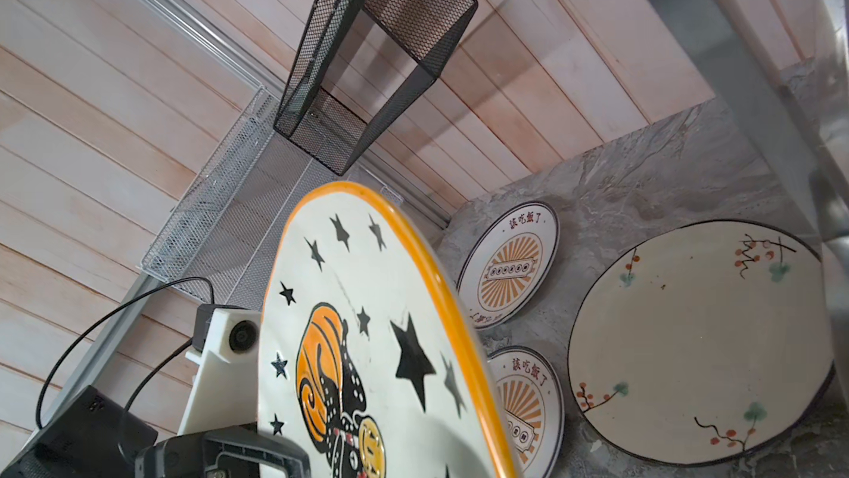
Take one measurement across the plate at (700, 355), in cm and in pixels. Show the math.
Real size: about 19.2 cm
Edge pixels: (683, 227), (713, 461)
Apparent size = sqrt((713 - 683)^2 + (461 - 227)^2) = 236 px
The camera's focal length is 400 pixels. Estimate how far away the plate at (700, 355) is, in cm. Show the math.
Depth = focal length * real size / apparent size = 400 * 19.2 / 236 = 32.5 cm
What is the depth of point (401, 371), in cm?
10.6
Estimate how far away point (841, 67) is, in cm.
18.0
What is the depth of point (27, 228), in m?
0.608
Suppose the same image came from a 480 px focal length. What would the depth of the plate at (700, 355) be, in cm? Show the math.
Depth = focal length * real size / apparent size = 480 * 19.2 / 236 = 39.1 cm
